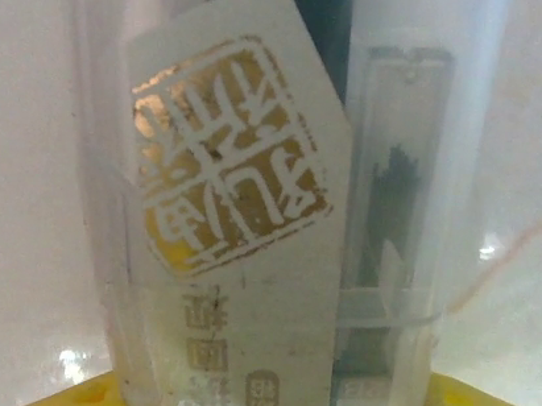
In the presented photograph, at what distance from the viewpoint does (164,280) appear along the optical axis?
64mm

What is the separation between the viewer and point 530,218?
82 millimetres

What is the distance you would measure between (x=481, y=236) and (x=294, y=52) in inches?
1.87

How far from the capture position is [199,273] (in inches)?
2.46

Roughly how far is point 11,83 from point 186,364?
0.049 metres

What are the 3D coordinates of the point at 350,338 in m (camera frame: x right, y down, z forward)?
(0.010, 0.018, 0.068)

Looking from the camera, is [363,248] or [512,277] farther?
[512,277]

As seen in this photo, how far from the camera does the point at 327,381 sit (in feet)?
0.223

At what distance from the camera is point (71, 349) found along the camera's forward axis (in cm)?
9.9

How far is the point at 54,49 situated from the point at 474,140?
6.3cm

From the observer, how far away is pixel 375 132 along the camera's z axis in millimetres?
61

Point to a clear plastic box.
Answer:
(273,230)

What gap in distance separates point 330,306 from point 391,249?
0.011 meters

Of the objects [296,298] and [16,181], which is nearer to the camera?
[296,298]

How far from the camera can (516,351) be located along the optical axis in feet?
0.307

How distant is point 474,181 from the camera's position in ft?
0.261

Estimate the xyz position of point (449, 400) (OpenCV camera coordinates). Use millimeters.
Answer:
(28, 31, 80)
